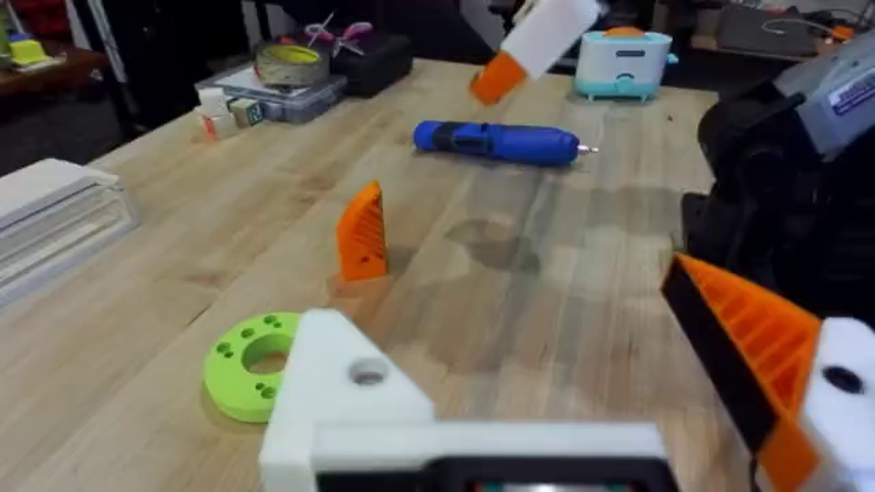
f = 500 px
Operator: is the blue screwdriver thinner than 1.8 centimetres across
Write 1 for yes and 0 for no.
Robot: 0
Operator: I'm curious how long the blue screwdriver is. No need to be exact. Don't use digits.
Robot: twenty-four centimetres
